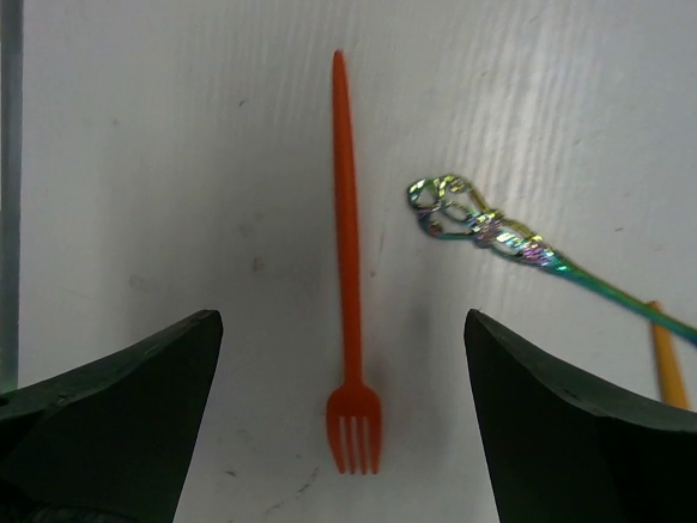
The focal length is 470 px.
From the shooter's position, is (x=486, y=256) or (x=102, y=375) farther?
(x=486, y=256)

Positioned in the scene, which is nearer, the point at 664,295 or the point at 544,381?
the point at 544,381

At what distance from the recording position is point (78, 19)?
0.621ft

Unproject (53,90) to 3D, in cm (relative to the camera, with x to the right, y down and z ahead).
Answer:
(-12.1, -7.0, 19.5)

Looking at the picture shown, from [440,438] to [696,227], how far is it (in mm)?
134

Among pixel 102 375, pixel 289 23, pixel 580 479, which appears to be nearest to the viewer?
pixel 580 479

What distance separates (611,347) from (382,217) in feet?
0.357

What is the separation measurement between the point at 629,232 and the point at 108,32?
0.221 metres

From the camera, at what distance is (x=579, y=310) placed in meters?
0.188

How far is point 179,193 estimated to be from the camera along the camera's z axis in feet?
0.646

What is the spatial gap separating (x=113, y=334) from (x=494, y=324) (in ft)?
0.552

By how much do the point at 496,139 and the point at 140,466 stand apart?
0.158 m

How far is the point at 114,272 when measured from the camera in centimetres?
20.6

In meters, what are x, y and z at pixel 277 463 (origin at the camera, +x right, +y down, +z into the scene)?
(-0.033, 0.093, 0.214)

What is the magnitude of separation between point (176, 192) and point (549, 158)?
15.0cm

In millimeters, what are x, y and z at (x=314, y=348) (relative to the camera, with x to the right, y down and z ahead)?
(-15, 38, 202)

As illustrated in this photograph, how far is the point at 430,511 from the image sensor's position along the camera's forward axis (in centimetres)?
21.0

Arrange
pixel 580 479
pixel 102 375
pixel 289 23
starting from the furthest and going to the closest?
pixel 289 23 → pixel 102 375 → pixel 580 479

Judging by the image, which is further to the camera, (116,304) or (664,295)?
(116,304)

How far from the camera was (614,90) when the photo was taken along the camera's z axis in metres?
0.172

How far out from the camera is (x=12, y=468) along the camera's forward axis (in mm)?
62

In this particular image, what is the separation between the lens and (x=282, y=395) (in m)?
0.207

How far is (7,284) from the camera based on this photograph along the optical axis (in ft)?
0.700
